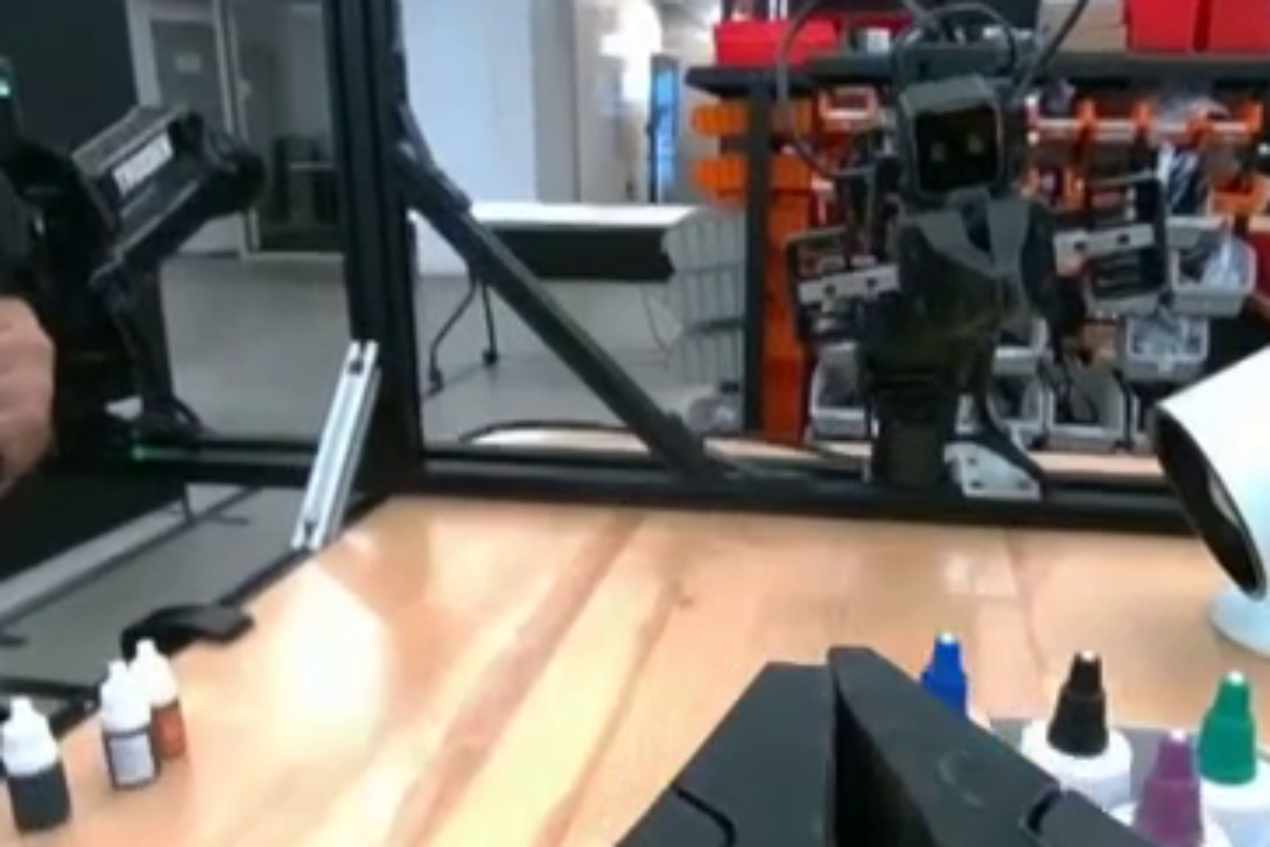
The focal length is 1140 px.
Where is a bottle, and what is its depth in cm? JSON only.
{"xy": [22, 736], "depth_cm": 40.9}
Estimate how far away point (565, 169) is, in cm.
477.5
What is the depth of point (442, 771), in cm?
46.1
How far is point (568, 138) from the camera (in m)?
4.744
